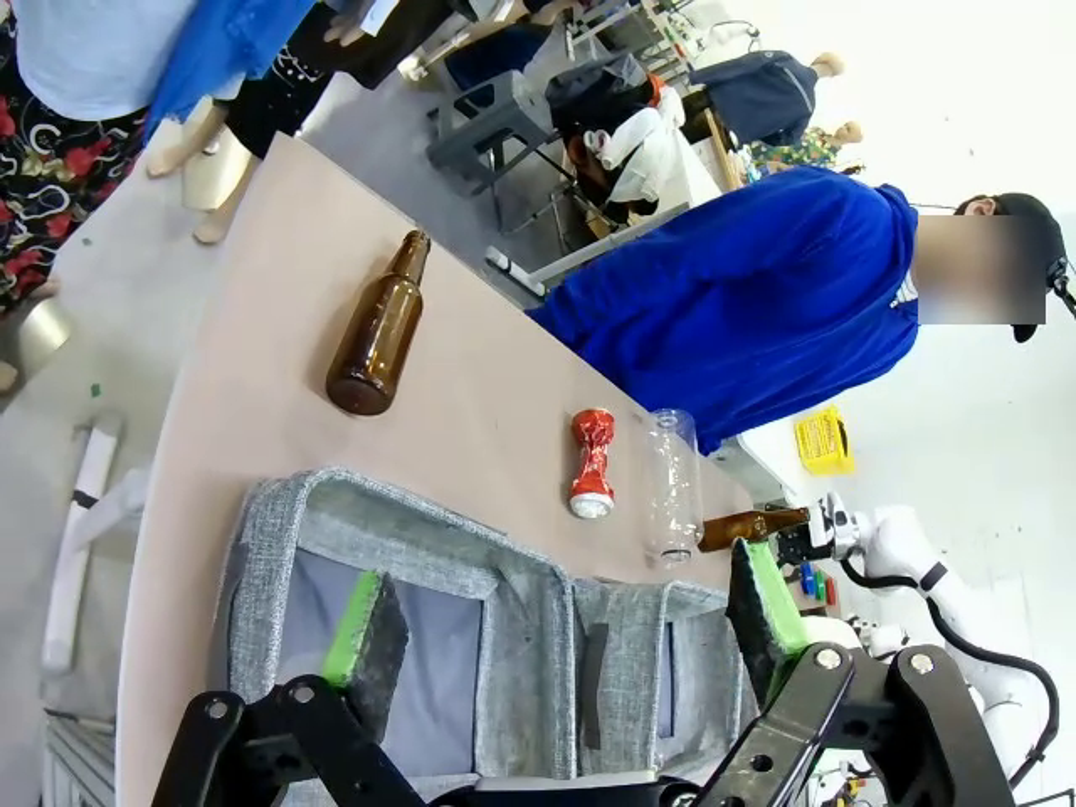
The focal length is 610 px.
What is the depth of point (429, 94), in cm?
256.2
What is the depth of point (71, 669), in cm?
82.2
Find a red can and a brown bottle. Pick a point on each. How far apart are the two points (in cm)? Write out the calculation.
Red can: pixel (592, 427), depth ≈ 72.3 cm
Brown bottle: pixel (367, 365), depth ≈ 44.3 cm
Offset in the image plane ≈ 19.9 cm
Depth offset = 72.3 - 44.3 = 28.0 cm
Total distance = √(offset in the image plane² + depth offset²) = √(19.9² + 28.0²) = 34.4 cm
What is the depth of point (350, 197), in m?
0.541
